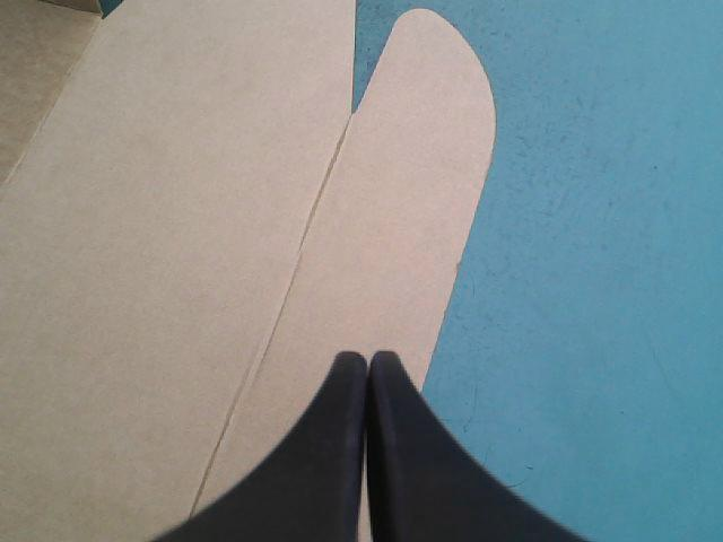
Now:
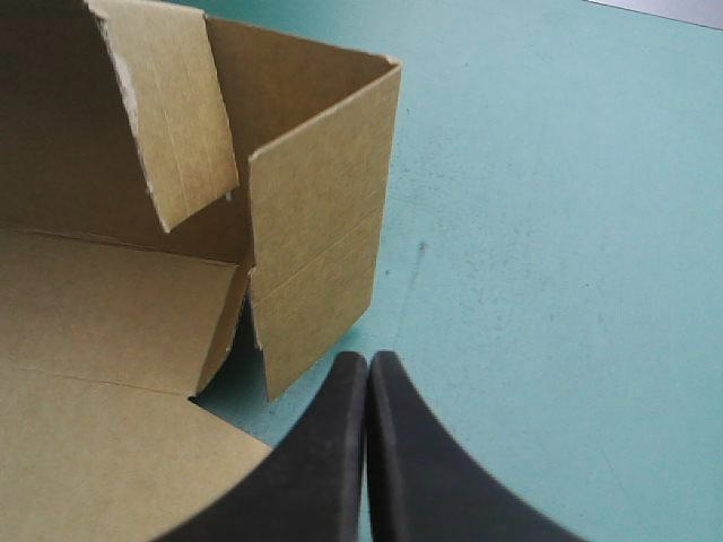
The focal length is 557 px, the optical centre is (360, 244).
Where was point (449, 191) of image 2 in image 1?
[503, 52]
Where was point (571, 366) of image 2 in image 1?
[627, 258]
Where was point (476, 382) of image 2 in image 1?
[518, 271]
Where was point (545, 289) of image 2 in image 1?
[606, 171]
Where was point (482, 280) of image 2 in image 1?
[535, 159]
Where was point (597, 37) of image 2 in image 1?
out of view
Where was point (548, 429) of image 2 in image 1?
[594, 324]
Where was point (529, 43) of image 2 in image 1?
out of view
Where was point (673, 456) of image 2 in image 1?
out of view
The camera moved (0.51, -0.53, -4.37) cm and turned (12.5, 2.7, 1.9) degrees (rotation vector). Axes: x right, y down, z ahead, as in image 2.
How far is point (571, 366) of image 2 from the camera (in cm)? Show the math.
Same point in image 1: (627, 258)
Lens distortion: small
With the camera's turn undone = (627, 258) rotated by (-12.5, -2.7, -1.9) degrees = (605, 372)
Disparity in x = 605 - 571 = 34 px
Pixels from centre = 605 - 360 = 245 px
Depth = (focal length * move right - pixels from centre * move ahead) / disparity = (557 * 0.51 - 245 * (-4.37)) / 34 = (284.07 - (-1070.65)) / 34 = 1354.72 / 34 = 39.8 cm
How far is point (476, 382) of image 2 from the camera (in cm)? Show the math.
Same point in image 1: (518, 271)
Lens distortion: small
With the camera's turn undone = (518, 271) rotated by (-12.5, -2.7, -1.9) degrees = (498, 390)
Disparity in x = 498 - 476 = 22 px
Pixels from centre = 498 - 360 = 138 px
Depth = (focal length * move right - pixels from centre * move ahead) / disparity = (557 * 0.51 - 138 * (-4.37)) / 22 = (284.07 - (-603.06)) / 22 = 887.13 / 22 = 40.3 cm
